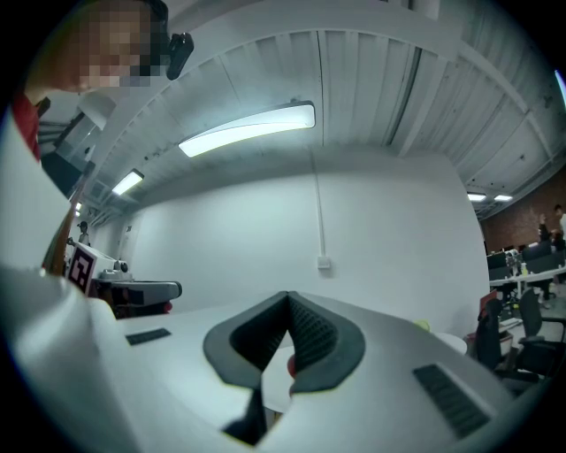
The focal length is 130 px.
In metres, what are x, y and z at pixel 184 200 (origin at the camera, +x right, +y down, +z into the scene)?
(-1.398, -0.331, 1.562)

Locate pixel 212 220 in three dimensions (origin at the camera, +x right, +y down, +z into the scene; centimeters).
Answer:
(-79.2, -4.0, 133.4)

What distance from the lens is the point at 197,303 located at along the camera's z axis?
1.041 meters

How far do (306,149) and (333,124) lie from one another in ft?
1.377

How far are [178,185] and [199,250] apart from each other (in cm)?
130.3

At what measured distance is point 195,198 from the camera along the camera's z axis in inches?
59.74

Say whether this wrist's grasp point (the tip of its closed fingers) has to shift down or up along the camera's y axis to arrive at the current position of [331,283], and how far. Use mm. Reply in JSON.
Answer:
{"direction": "down", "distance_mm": 392}

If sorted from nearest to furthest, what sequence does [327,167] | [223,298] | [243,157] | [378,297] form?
[378,297]
[223,298]
[327,167]
[243,157]

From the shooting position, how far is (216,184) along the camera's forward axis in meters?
1.522

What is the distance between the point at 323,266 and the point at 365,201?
2.313 feet

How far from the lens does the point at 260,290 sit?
1.001 metres

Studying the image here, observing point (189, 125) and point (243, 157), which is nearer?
point (189, 125)

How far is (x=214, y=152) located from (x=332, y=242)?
1.712 metres

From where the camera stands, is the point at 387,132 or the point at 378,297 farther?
the point at 387,132

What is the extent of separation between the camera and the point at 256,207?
1280 millimetres

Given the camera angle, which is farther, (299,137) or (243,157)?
(243,157)

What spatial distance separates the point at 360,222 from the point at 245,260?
3.404ft

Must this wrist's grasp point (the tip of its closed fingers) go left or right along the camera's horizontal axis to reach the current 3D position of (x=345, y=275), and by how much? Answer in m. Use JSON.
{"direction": "right", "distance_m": 0.456}

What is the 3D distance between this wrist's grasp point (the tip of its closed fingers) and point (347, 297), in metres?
1.015

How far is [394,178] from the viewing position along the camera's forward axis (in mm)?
1116

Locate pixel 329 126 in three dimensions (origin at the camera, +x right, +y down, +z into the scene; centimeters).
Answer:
(45.5, -102.5, 118.3)

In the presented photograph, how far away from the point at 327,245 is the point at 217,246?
102.5cm

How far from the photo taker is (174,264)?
1242 mm

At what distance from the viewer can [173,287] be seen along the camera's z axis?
15.1cm

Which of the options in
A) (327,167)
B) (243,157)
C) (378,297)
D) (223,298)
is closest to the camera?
(378,297)

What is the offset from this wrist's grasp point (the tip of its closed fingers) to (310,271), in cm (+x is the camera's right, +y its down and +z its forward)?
(19.8, 30.8, 88.1)

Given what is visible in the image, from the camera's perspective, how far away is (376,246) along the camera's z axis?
950 mm
